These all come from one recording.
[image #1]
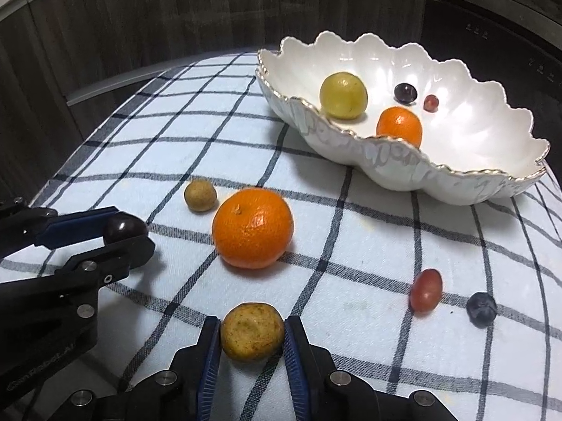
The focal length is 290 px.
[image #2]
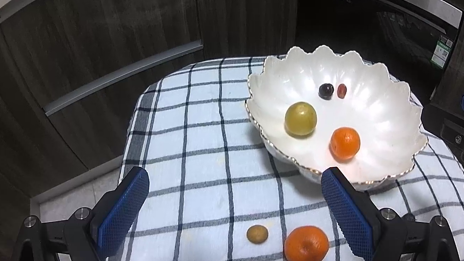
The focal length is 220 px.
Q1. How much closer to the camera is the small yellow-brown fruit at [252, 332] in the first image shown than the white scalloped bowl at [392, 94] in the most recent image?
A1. 201 mm

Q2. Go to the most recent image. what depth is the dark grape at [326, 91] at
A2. approx. 358 mm

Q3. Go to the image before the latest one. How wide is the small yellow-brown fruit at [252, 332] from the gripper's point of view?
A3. approx. 26 mm

